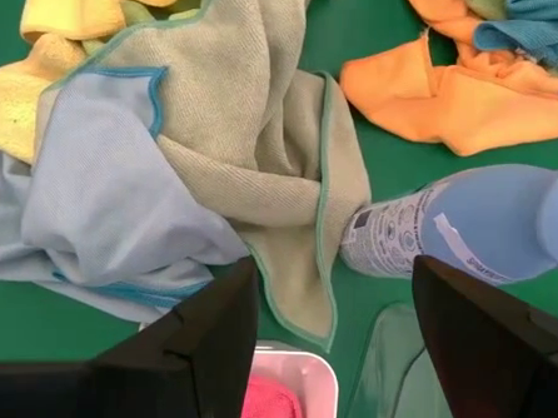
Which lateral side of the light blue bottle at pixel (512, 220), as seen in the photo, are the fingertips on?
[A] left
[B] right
[A]
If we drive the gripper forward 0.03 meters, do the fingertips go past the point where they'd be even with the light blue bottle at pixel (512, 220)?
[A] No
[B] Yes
[A]
